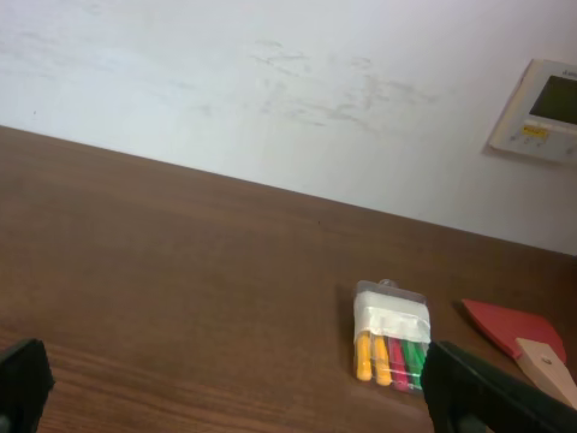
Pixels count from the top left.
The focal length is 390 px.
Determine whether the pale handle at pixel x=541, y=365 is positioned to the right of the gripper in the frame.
yes
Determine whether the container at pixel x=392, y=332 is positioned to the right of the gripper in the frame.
yes
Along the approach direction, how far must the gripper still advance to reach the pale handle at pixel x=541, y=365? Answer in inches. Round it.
8 inches
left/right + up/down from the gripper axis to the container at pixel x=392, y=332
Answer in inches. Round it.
right 5 inches / down 6 inches
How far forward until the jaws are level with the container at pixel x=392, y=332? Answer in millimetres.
191 millimetres
